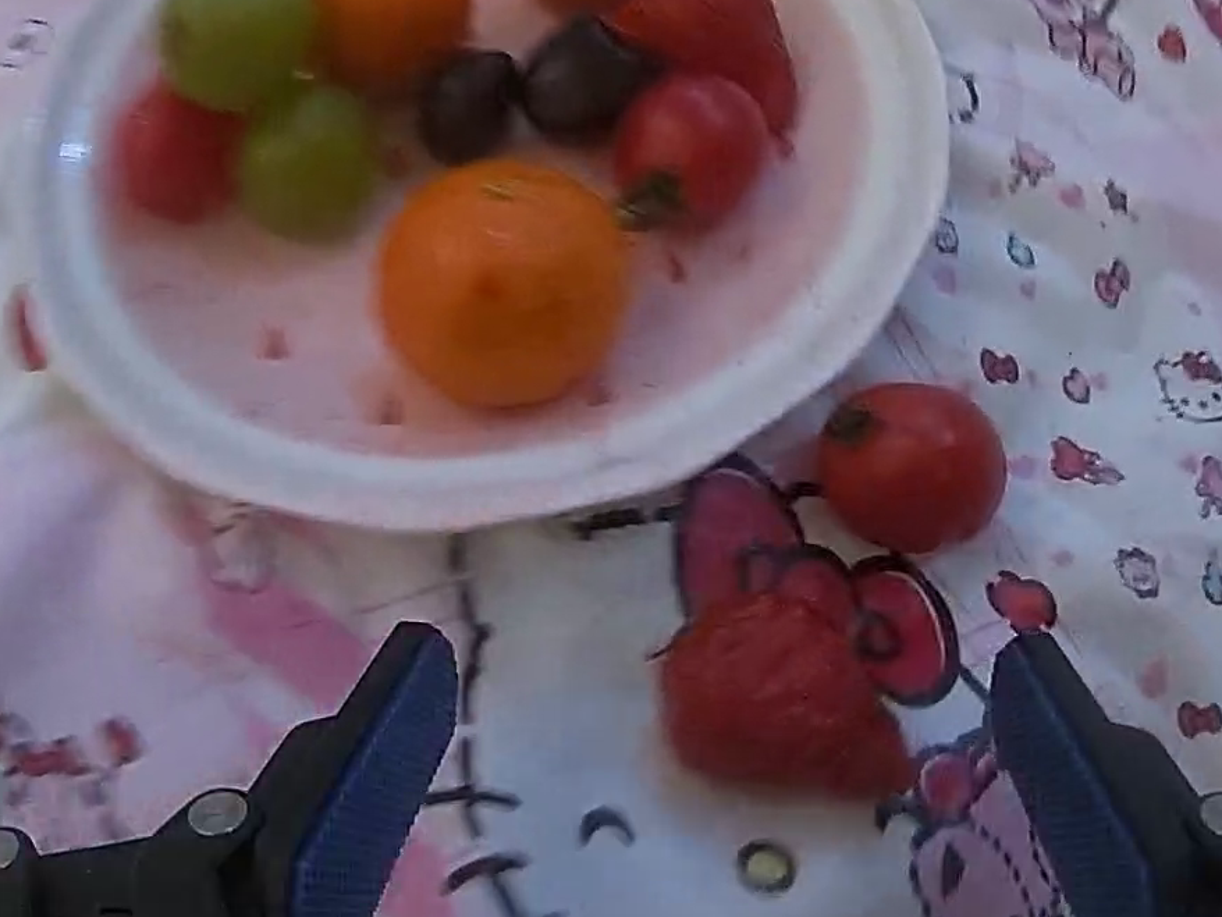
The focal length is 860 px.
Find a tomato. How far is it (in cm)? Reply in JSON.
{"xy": [913, 465], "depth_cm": 13.7}
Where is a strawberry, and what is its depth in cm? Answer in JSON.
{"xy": [777, 702], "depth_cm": 11.5}
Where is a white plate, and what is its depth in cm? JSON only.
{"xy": [895, 174], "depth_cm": 16.3}
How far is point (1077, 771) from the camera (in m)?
0.08
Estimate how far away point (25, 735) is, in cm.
10.2
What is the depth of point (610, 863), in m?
0.12
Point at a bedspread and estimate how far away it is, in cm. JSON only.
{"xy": [1204, 110], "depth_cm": 20.2}
